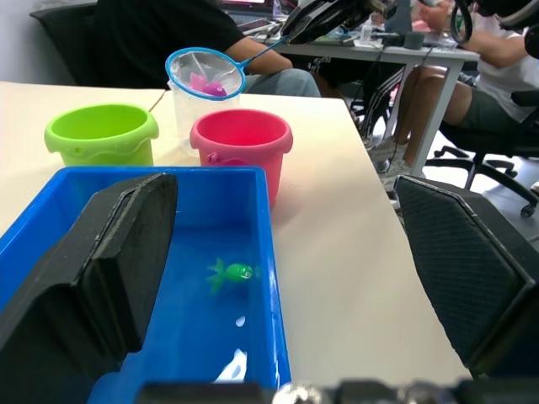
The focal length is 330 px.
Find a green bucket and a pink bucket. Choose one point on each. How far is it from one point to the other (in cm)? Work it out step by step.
Green bucket: at (105, 145), depth ~ 31.9 cm
Pink bucket: at (232, 136), depth ~ 38.7 cm
Difference in the image plane ~ 11.9 cm
Depth difference = 38.7 - 31.9 = 6.8 cm
Straight-line distance = sqrt(difference in the image plane**2 + depth difference**2) = sqrt(11.9**2 + 6.8**2) = 13.7 cm
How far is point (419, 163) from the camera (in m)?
1.37
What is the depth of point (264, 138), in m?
0.39
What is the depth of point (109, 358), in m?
0.07
